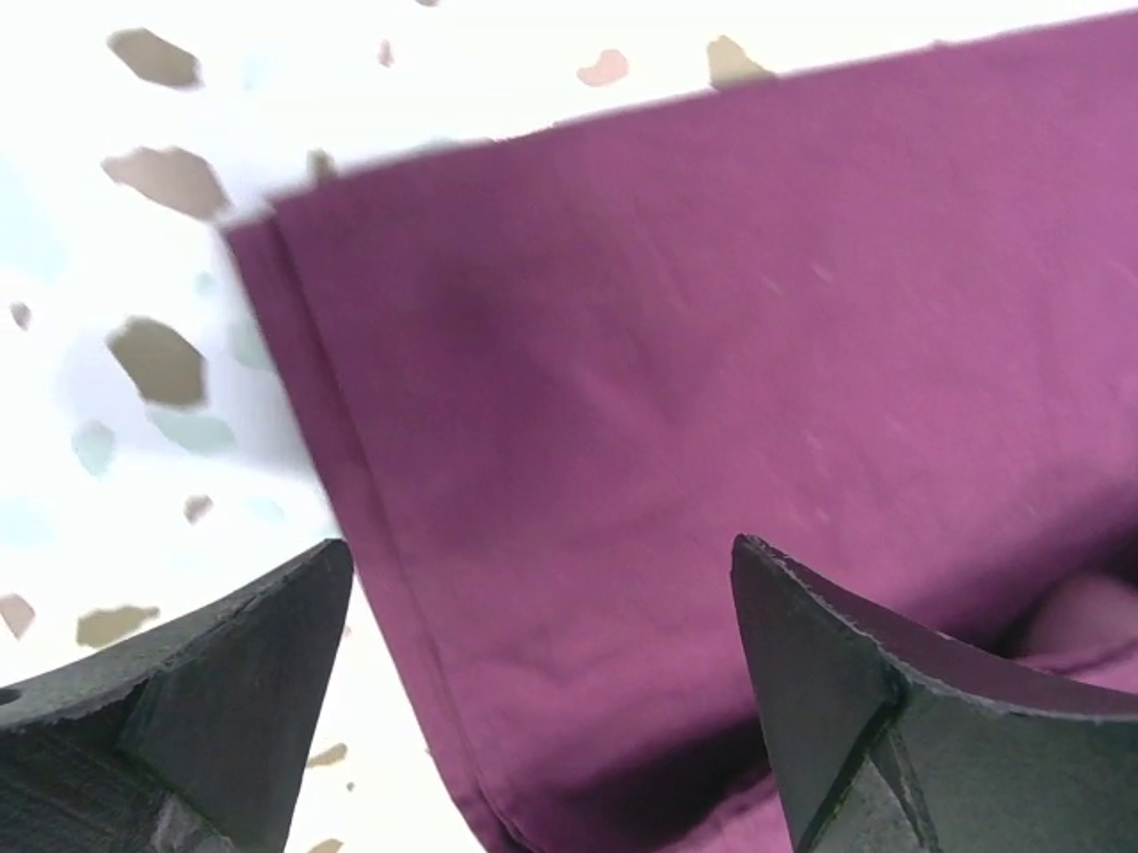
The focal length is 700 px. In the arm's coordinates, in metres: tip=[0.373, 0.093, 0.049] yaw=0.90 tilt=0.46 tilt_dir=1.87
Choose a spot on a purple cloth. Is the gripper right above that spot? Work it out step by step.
Purple cloth: at (811, 311)
Spot straight below the gripper: (513, 476)
Error right in the image ≈ 0.080 m
Error up in the image ≈ 0.037 m
Image right, in the arm's axes = (cos(yaw), sin(yaw)) = (cos(0.90), sin(0.90)) = (0.622, 0.783)
Image up, in the arm's axes = (-sin(yaw), cos(yaw)) = (-0.783, 0.622)
Move = error right × image right + error up × image up = 0.080 × (0.622, 0.783) + 0.037 × (-0.783, 0.622) = (0.021, 0.086) m
New position = tip + move = (0.373, 0.093) + (0.021, 0.086) = (0.394, 0.179) m
Length of the move = √(0.021² + 0.086²) = 0.089 m
Lined up (within 0.02 m)? 0.089 ≥ 0.02, so no
